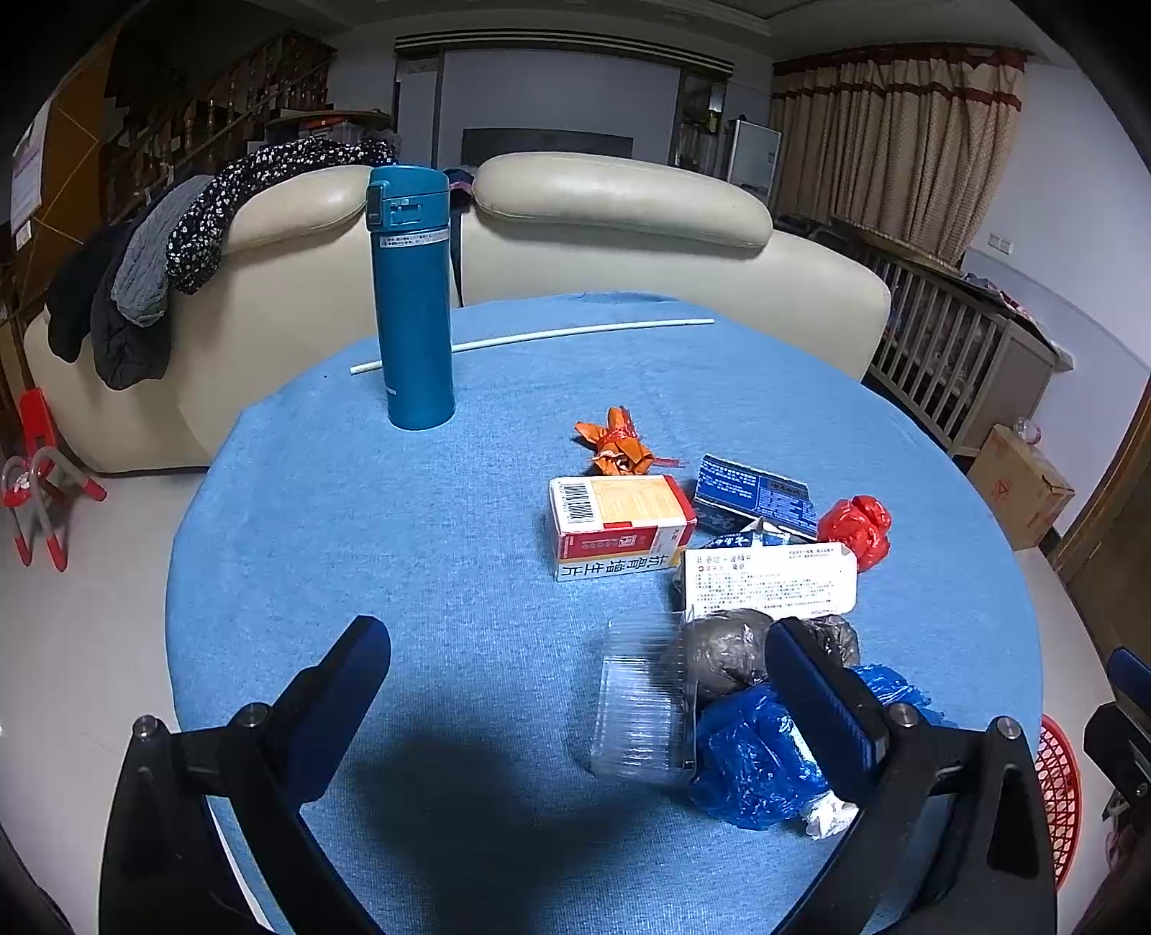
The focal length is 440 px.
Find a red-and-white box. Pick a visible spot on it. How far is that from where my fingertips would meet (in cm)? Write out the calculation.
Where the fingertips would meet: pixel (574, 608), depth ≈ 13.1 cm
Red-and-white box: pixel (613, 523), depth ≈ 24.0 cm
Forward = object depth - fingertip depth = 24.0 - 13.1 = 10.9 cm
Right of the fingertips ≈ 2.1 cm
Down from the fingertips ≈ -1.8 cm
Distance = √(forward² + right² + down²) = √(10.9² + 2.1² + (-1.8)²) = 11.2 cm
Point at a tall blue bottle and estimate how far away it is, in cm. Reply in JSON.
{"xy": [405, 212], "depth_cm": 24.8}
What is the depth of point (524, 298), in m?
0.701
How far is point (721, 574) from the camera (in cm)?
23.1
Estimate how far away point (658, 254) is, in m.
0.660
